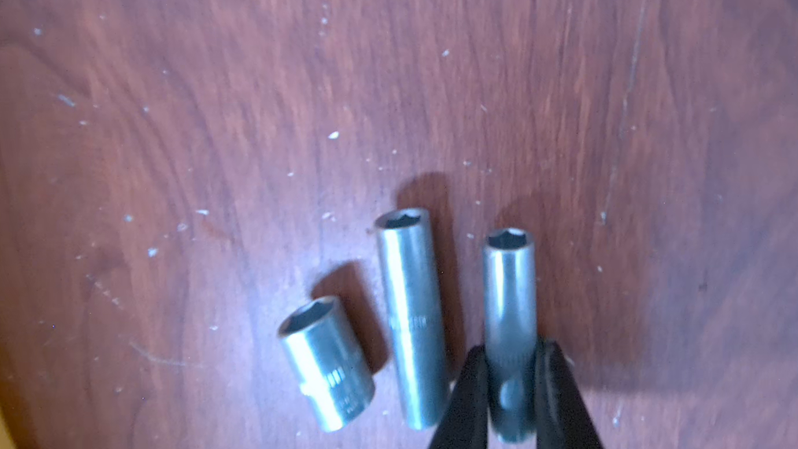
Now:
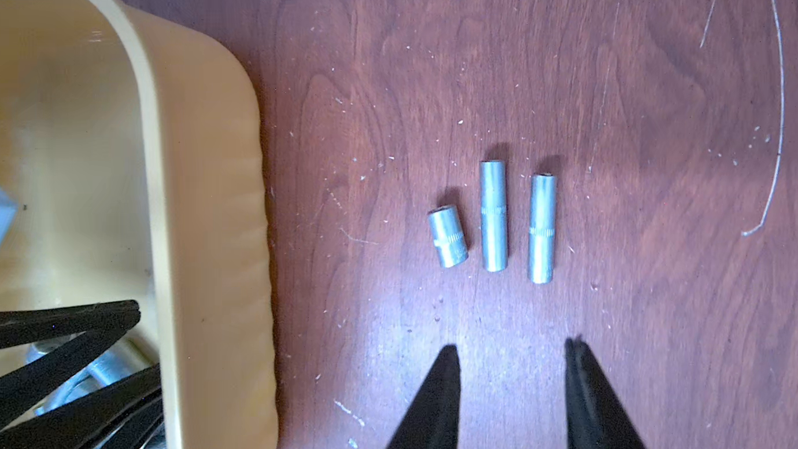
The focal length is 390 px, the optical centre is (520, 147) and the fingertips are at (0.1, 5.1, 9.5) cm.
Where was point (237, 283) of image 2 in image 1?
out of view
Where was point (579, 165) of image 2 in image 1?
[581, 211]
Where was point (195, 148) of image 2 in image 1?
out of view
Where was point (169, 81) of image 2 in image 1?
out of view
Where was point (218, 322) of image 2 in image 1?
out of view
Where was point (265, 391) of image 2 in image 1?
out of view
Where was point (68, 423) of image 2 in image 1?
out of view
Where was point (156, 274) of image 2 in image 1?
out of view
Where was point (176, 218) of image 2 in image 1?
out of view
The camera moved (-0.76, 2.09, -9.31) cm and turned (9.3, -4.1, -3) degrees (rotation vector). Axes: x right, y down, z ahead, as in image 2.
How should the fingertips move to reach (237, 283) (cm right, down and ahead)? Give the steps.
Same point in image 1: out of view, so can't triangulate
Estimated depth: about 16.3 cm
Right of the camera: about -11.8 cm
Down from the camera: about 5.3 cm
Offset = (right, down, depth) - fingertips = (-11.8, 5.3, 16.3) - (0.1, 5.1, 9.5) = (-11.9, 0.2, 6.8) cm
If I closed now, would that point be between the fingertips? no
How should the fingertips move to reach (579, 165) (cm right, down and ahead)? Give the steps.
Same point in image 1: (581, 211)
Lens distortion: small
With the camera's turn undone = (581, 211) rotated by (-9.3, 4.1, 3) degrees = (608, 284)
Parallax in y = 284 - 165 = 119 px
Pixels from centre = 284 - 147 = 137 px
Depth = (focal length * move down - pixels from centre * move ahead) / parallax = (390 * 2.09 - 137 * (-9.31)) / 119 = (815.1 - (-1275.47)) / 119 = 2090.57 / 119 = 17.6 cm
Right of the camera = (x - centre x) * depth / focal length = (579 - 520) * 17.6 / 390 = 2.7 cm
Down from the camera = (y - centre y) * depth / focal length = (165 - 147) * 17.6 / 390 = 0.8 cm
Offset = (right, down, depth) - fingertips = (2.7, 0.8, 17.6) - (0.1, 5.1, 9.5) = (2.6, -4.3, 8.1) cm
If I closed now, would that point be between the fingertips? no
